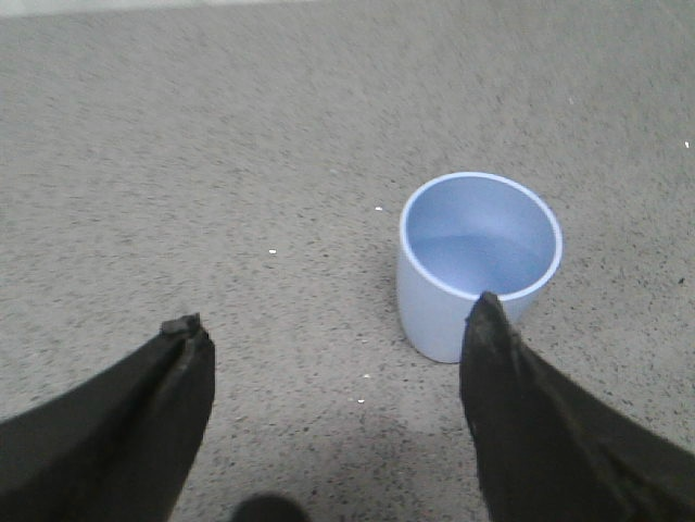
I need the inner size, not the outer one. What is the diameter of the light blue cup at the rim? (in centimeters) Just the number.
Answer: 7.2
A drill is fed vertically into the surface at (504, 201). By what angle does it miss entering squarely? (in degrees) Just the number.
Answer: 83
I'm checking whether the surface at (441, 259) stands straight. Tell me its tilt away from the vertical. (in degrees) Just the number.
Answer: 7
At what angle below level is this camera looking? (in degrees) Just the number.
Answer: 57
